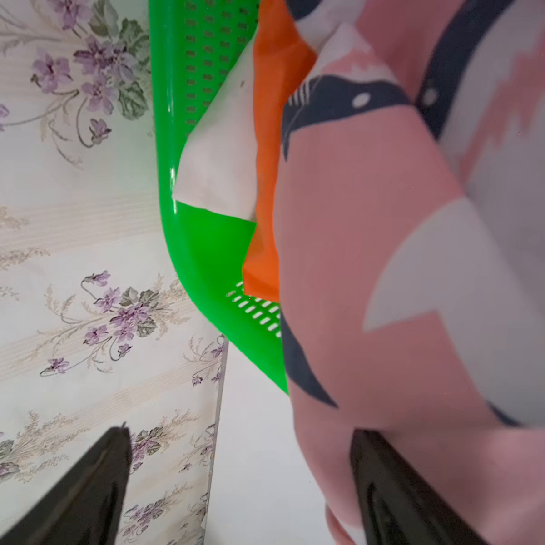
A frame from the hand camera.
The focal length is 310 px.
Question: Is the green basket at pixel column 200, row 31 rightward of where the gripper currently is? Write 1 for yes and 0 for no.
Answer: 0

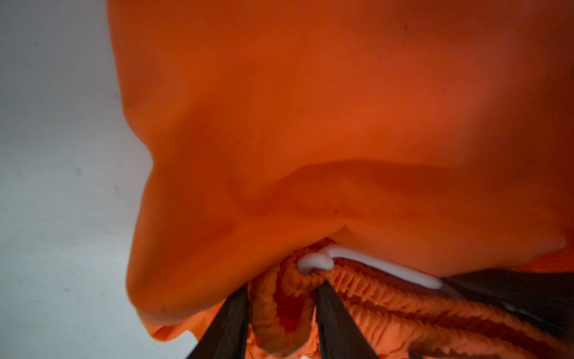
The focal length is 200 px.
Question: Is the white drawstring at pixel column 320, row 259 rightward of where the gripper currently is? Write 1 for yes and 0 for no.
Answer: 1

